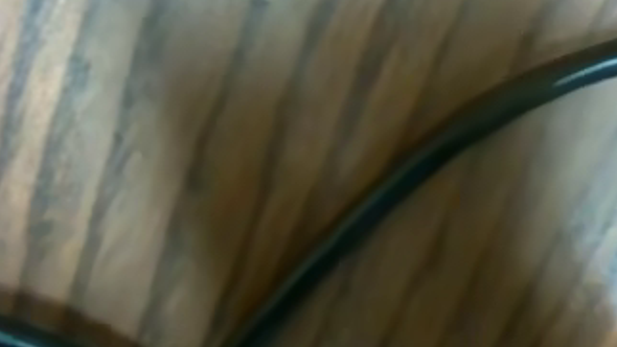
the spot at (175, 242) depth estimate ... 93 mm
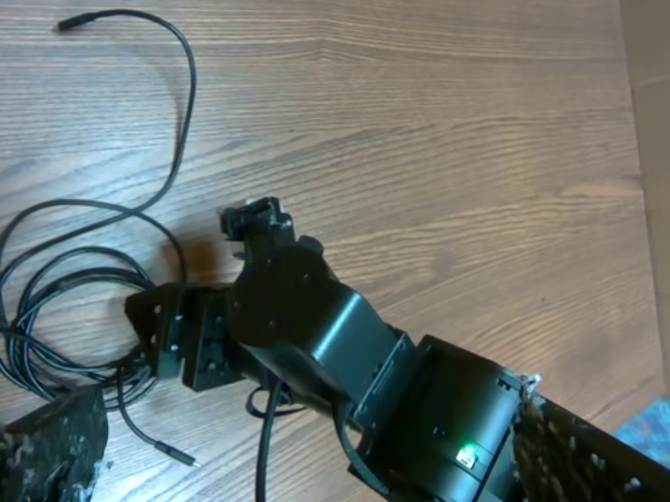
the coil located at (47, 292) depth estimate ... 366 mm
